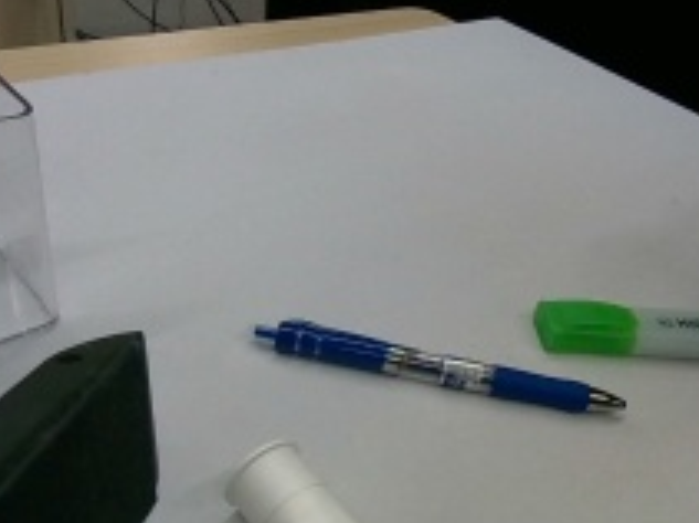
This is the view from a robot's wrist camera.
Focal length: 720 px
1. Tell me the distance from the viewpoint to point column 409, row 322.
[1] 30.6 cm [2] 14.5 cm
1
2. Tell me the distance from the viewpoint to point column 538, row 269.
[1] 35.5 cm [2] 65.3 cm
1
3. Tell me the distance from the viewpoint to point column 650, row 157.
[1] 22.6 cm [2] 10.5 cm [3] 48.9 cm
3
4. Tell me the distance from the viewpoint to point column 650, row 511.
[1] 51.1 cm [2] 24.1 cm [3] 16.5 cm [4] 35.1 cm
2
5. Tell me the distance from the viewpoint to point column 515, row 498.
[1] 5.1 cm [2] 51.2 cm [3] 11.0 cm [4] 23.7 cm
4
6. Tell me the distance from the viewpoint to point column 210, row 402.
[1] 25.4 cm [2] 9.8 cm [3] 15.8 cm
1
